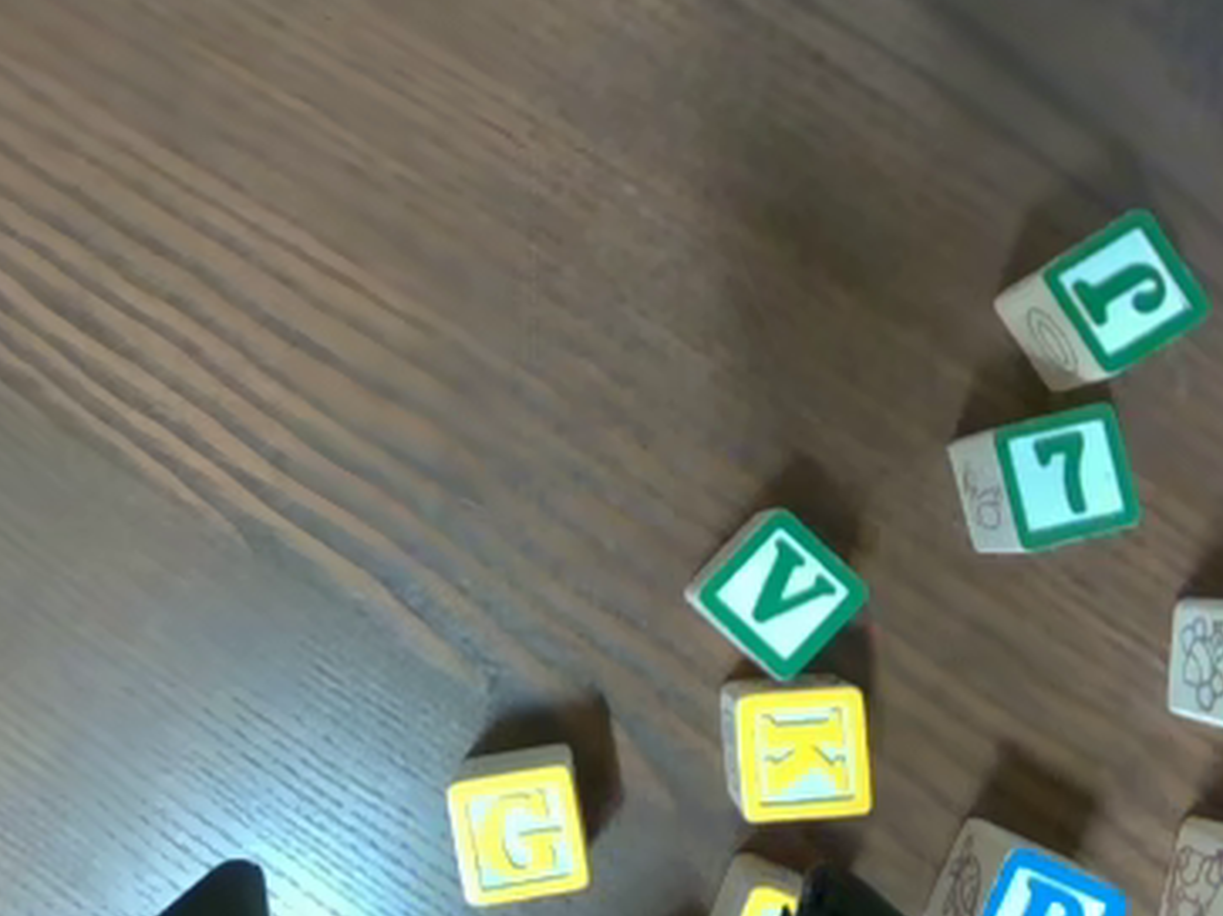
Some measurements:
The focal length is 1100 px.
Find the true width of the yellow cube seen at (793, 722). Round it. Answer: Approx. 3 centimeters.
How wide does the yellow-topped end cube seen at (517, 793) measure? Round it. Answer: Approx. 3 centimeters.
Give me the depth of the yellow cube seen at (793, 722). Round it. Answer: Approx. 26 centimeters.
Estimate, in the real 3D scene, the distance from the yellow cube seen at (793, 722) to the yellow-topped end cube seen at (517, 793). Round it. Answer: Approx. 7 centimeters.
